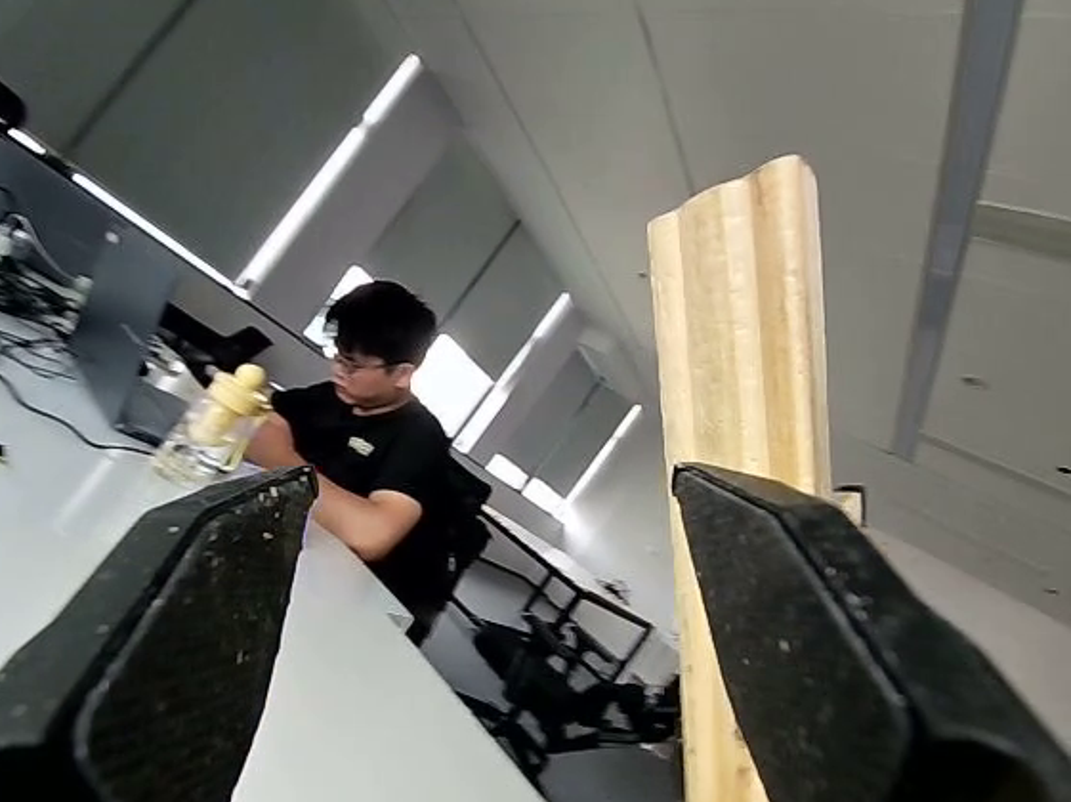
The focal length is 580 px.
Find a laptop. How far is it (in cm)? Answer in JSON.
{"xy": [136, 413], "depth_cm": 88.0}
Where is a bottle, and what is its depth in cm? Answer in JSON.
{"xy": [203, 447], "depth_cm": 77.9}
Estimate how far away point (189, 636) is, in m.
0.06
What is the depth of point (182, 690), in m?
0.06
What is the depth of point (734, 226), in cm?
14.7
